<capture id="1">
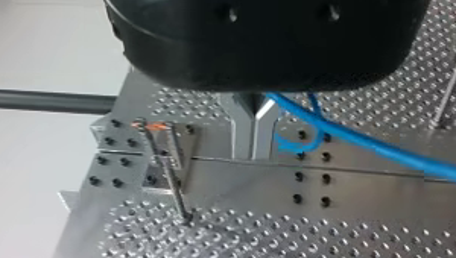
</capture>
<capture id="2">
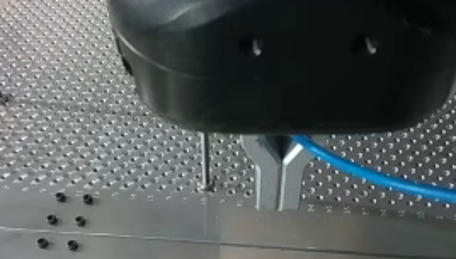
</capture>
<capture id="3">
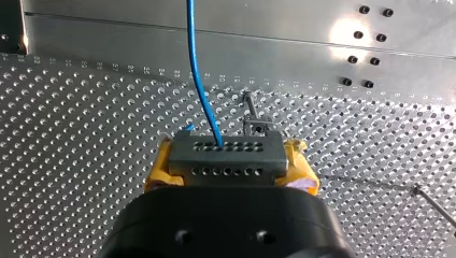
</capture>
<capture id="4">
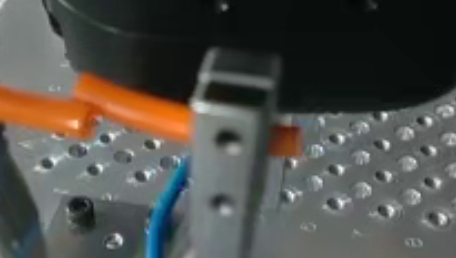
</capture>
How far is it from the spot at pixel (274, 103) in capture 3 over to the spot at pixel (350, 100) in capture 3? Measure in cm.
about 10.7 cm

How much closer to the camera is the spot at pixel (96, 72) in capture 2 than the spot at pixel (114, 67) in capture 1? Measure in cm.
97.1 cm

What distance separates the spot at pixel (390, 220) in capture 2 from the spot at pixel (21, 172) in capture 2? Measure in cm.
about 42.1 cm

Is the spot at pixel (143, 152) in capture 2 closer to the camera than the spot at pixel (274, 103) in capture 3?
no

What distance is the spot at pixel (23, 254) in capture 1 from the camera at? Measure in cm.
about 129.9 cm

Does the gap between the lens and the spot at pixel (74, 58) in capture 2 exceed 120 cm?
no

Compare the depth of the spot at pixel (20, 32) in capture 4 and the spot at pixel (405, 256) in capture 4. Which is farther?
the spot at pixel (20, 32) in capture 4

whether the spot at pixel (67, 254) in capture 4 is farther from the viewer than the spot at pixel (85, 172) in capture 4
no

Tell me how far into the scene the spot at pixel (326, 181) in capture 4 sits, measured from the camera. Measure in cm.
about 28.5 cm

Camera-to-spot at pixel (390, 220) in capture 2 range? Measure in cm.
about 55.7 cm

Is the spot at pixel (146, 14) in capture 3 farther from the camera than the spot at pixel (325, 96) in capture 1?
no

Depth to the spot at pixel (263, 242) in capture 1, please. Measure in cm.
about 48.6 cm

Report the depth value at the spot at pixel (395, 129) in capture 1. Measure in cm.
about 56.5 cm

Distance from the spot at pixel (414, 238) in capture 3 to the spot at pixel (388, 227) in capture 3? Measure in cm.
about 5.2 cm

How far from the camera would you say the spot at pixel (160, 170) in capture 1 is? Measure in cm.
about 54.8 cm

